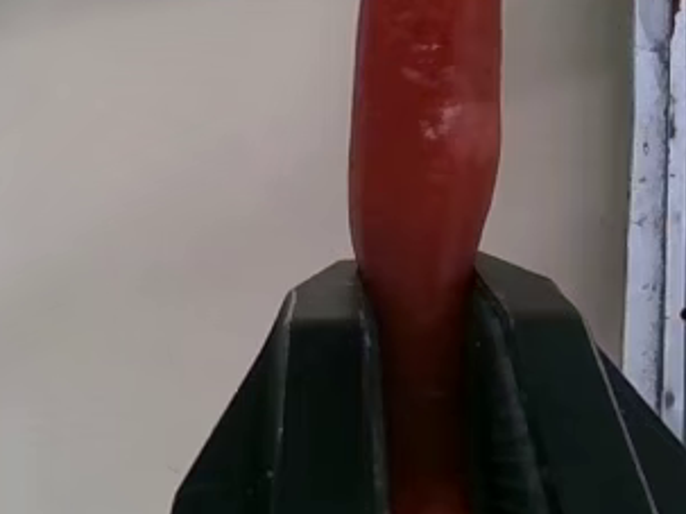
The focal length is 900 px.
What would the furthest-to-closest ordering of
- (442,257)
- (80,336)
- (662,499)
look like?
(80,336), (442,257), (662,499)

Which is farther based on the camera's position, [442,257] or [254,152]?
[254,152]

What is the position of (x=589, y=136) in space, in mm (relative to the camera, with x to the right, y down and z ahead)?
(49, -24, 173)

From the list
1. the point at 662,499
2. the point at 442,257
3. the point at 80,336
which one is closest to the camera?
the point at 662,499

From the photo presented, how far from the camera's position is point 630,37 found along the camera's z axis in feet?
0.581

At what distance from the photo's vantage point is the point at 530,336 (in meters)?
0.075

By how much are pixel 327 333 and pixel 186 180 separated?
0.327 feet

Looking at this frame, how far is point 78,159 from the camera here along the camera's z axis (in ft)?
0.555

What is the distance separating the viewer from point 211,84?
0.566 ft

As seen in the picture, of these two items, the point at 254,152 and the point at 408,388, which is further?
the point at 254,152

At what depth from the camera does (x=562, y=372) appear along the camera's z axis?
0.071 m

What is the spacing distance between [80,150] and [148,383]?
4.6 centimetres

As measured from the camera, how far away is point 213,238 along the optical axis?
0.167m

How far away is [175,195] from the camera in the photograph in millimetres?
169

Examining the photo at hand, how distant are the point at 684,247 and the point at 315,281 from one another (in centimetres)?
10.6

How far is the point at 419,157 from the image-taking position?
0.084 metres

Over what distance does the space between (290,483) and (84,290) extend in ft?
0.366

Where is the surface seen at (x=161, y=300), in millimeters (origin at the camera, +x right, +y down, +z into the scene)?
(-33, 8, 165)

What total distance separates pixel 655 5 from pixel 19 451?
148mm

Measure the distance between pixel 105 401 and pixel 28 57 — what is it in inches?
2.66

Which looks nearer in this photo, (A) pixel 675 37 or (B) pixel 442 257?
(B) pixel 442 257

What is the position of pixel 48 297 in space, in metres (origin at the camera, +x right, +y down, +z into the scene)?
(-0.054, 0.007, 0.165)

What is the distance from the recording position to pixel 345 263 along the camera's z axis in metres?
0.093
